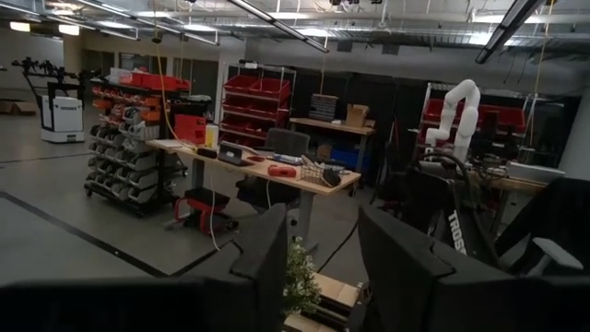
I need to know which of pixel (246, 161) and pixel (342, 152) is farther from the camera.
pixel (342, 152)

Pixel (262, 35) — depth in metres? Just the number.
5.72

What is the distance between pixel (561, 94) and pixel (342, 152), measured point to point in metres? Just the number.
3.35

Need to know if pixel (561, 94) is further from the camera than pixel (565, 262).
yes

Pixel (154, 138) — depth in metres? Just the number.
2.91

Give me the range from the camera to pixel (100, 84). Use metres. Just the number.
3.13

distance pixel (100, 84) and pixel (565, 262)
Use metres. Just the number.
4.07

